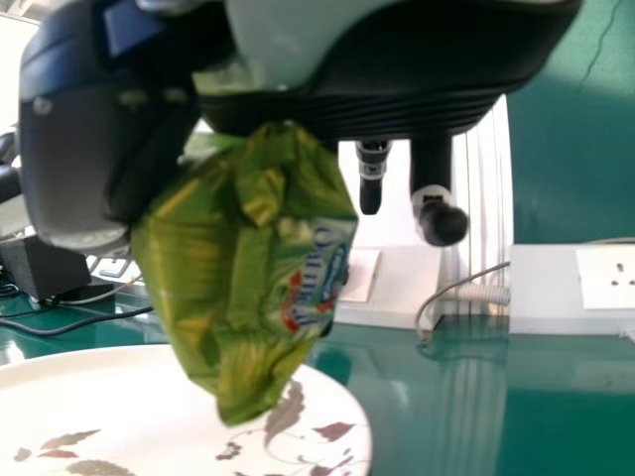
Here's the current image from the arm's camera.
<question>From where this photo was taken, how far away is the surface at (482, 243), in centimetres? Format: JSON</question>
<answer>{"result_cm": 53.6}</answer>
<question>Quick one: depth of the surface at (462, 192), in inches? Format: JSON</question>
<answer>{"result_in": 21.6}</answer>
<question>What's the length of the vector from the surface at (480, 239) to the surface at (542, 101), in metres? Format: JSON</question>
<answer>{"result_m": 0.228}</answer>
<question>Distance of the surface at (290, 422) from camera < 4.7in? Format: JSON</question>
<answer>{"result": false}</answer>
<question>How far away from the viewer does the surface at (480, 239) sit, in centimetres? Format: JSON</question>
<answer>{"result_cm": 53.7}</answer>
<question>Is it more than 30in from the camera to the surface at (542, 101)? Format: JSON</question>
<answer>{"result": false}</answer>
